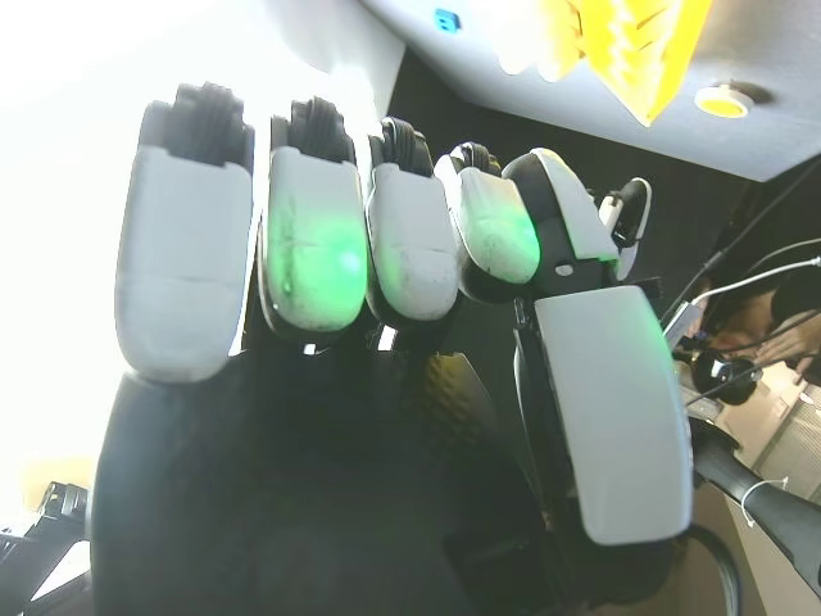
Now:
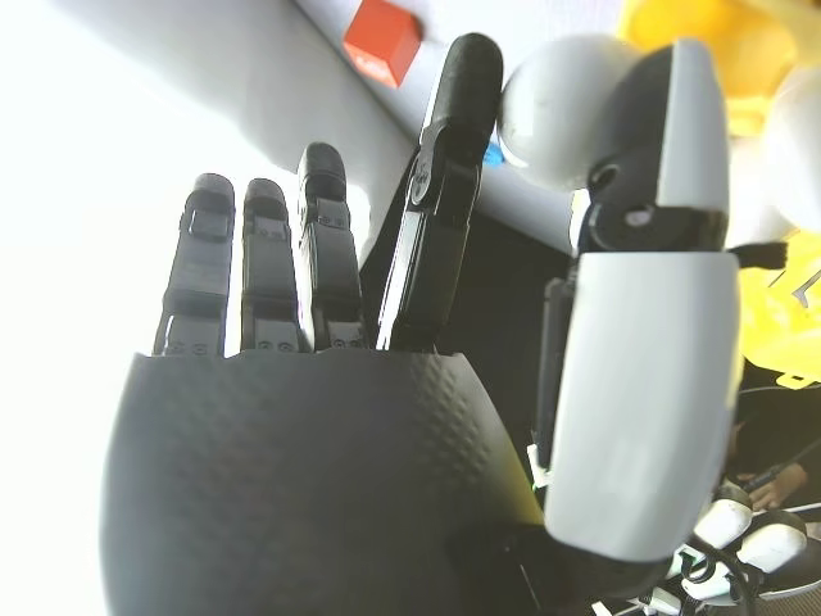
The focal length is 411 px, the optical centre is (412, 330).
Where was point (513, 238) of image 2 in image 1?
[506, 121]
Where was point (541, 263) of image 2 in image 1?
[534, 139]
